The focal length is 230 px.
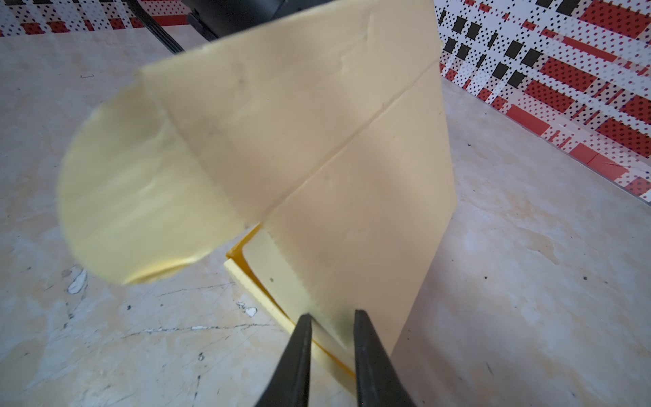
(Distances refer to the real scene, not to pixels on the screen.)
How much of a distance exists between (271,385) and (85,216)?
2.32 inches

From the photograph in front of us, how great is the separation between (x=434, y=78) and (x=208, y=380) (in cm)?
22.9

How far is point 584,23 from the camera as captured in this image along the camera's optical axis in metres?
0.320

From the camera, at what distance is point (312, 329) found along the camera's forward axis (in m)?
0.091

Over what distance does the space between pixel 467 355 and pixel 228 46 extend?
0.702 feet

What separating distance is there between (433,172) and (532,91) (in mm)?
397

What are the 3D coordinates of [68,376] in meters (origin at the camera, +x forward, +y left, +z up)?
(0.128, 0.147, -0.093)

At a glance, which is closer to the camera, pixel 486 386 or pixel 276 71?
pixel 276 71

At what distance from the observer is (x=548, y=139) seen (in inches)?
15.52

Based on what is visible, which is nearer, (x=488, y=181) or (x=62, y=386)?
(x=62, y=386)

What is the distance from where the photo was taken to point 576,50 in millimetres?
335

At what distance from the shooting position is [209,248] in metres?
0.059

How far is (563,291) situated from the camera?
20.2 centimetres

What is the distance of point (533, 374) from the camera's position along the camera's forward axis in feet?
0.526

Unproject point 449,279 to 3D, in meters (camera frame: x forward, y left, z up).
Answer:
(0.194, -0.101, -0.064)

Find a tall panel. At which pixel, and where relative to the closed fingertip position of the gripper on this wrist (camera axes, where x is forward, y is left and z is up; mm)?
(370, 197), offset (10, -19, 51)

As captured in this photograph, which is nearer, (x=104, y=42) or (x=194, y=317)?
(x=194, y=317)

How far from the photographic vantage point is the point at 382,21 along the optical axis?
10.7 cm
